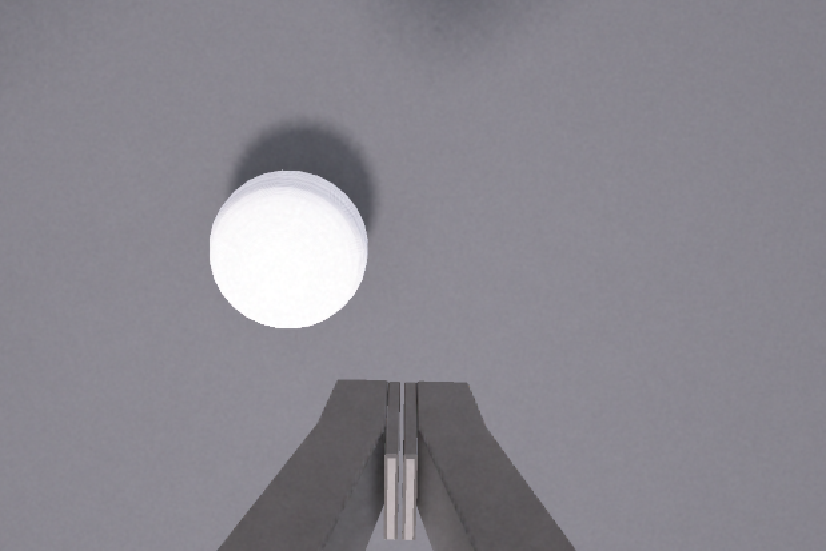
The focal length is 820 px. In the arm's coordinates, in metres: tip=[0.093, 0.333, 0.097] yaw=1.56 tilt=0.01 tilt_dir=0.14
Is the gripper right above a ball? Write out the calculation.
Ball: at (288, 248)
Going straight down, the gripper lands at: (405, 200)
Offset right in the picture ~ -0.038 m
Offset up in the picture ~ -0.003 m
Picture right, in the arm's axes = (cos(yaw), sin(yaw)) = (cos(1.56), sin(1.56)) = (0.011, 1.000)
Picture up, in the arm's axes = (-sin(yaw), cos(yaw)) = (-1.000, 0.011)
Move = offset right * picture right + offset up * picture up = -0.038 * (0.011, 1.000) + (-0.003) * (-1.000, 0.011) = (0.003, -0.038) m
Goal = tip + move = (0.093, 0.333) + (0.003, -0.038) = (0.096, 0.295) m
Distance to move = sqrt(0.003**2 + (-0.038)**2) = 0.038 m
Lined up (within 0.02 m)? 0.038 >= 0.02, so no
